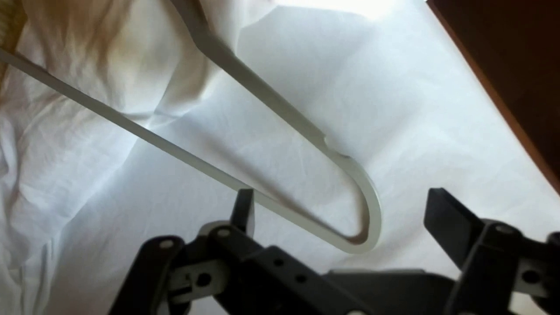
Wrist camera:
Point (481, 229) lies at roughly 12.3cm from the camera.
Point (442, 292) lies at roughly 8.8cm from the camera.
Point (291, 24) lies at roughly 22.4cm from the camera.
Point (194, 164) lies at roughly 29.7cm from the camera.
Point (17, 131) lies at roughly 32.2cm from the camera.
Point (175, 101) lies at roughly 26.3cm from the camera.
